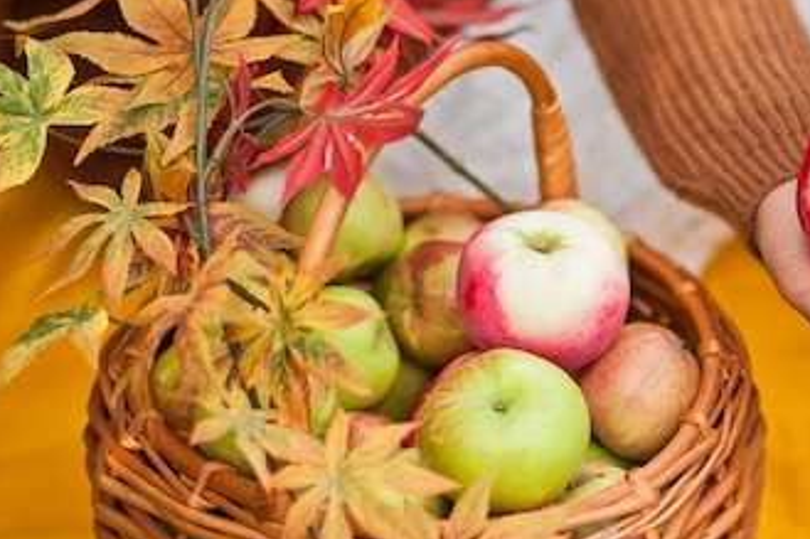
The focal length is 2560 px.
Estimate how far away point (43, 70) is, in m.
0.980
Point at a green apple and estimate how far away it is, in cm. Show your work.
Pixel: (505, 427)
Edges: (424, 402), (582, 451)
Span in pixels = √((582 - 424)² + (451 - 402)²) = 165 px
Actual span ≈ 6.7 cm
Distance = focal length × actual span / span in pixels = 2560 × 6.7 / 165 = 104.0 cm
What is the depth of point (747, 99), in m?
1.200
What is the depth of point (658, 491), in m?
1.041
